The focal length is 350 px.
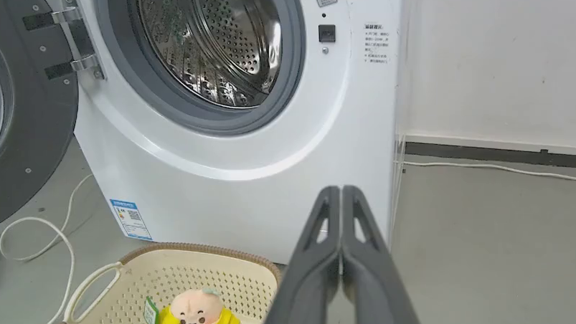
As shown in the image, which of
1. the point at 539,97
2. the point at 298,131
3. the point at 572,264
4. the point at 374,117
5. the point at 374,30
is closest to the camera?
the point at 374,30

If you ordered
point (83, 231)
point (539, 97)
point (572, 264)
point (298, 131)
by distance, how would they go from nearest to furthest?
point (298, 131)
point (572, 264)
point (539, 97)
point (83, 231)

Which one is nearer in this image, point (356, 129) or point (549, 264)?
point (356, 129)

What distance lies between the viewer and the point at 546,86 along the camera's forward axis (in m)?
0.844

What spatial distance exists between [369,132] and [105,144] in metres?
0.505

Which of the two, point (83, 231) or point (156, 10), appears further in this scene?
point (83, 231)

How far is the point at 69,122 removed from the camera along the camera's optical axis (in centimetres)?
61.9

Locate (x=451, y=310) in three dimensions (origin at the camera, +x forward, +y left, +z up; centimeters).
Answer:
(61.5, -30.3, -27.8)

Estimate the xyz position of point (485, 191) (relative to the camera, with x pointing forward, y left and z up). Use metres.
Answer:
(0.889, -0.530, -0.078)

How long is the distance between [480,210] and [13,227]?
123.3 cm

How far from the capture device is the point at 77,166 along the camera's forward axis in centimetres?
127.4

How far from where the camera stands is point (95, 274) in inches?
22.51

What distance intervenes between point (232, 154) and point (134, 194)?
26.6cm

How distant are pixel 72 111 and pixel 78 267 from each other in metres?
0.409

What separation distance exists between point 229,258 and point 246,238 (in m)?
0.112

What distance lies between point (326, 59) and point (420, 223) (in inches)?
20.54

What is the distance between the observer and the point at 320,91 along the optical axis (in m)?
0.510

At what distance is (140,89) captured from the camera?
2.074 feet

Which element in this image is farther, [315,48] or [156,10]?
[156,10]

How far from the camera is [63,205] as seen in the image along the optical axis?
3.545 feet

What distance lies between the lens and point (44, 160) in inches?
23.91

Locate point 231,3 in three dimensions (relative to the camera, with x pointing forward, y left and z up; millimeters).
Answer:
(849, 129, 366)

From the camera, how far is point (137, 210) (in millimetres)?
787
